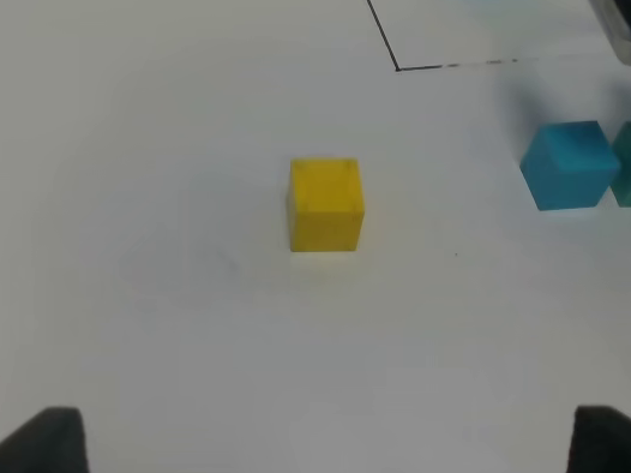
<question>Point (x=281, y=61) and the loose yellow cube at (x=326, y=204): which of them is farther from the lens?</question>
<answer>point (x=281, y=61)</answer>
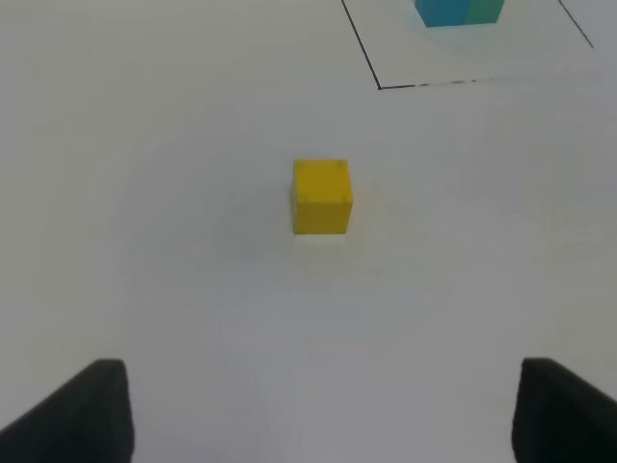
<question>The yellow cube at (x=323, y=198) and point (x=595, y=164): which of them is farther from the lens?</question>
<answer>point (x=595, y=164)</answer>
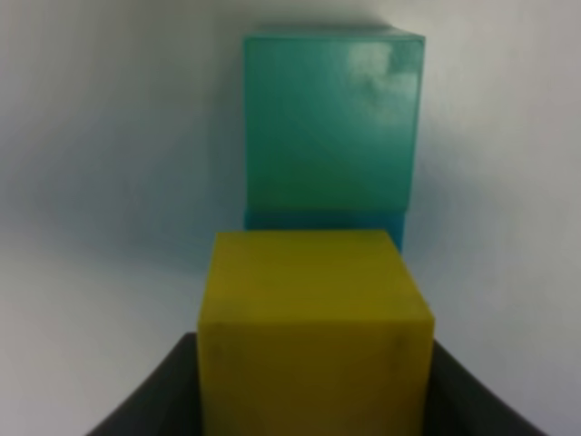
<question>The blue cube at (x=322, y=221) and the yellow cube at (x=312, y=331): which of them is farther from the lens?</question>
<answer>the blue cube</answer>
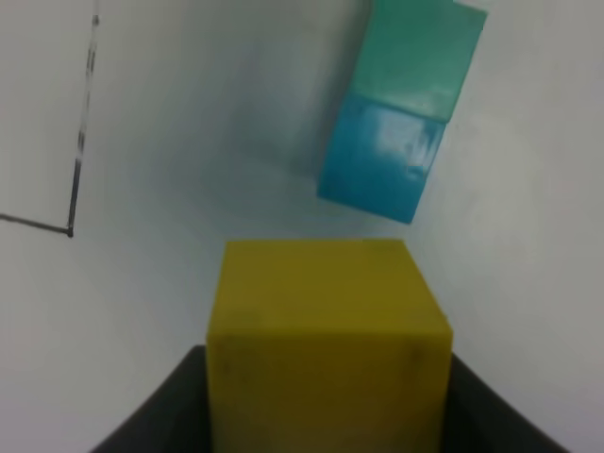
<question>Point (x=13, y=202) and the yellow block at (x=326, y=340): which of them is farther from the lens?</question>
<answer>point (x=13, y=202)</answer>
